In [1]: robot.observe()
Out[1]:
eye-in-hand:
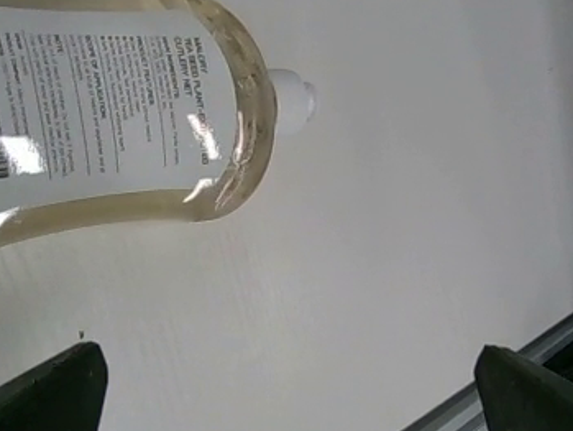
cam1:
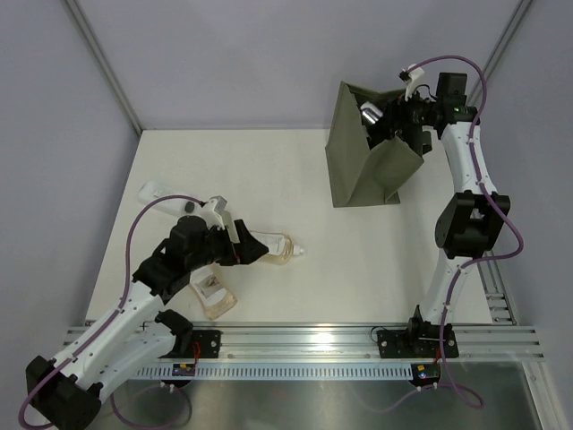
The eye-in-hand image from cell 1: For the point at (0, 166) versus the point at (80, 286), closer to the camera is the point at (0, 166).
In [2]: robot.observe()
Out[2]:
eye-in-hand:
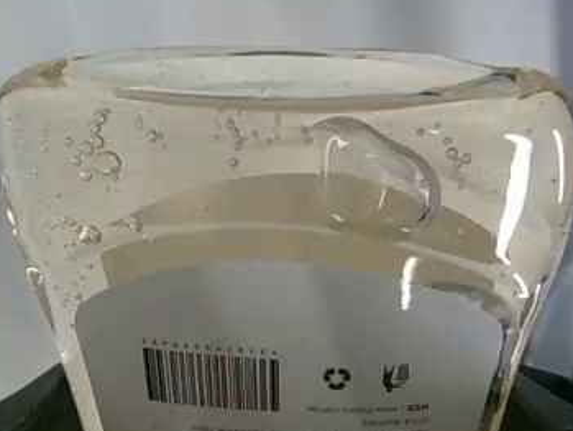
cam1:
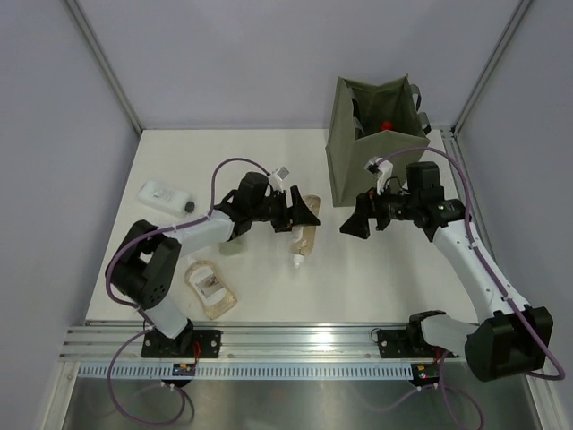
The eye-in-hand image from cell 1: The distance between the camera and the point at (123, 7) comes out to 9.2 inches.
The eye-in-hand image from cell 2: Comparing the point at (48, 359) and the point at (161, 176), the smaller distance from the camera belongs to the point at (161, 176).
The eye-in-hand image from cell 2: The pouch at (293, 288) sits 3.5 inches from the camera.
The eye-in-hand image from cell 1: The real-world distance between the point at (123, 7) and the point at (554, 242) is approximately 14.7 inches.
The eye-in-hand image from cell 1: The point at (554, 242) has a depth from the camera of 19.0 inches.
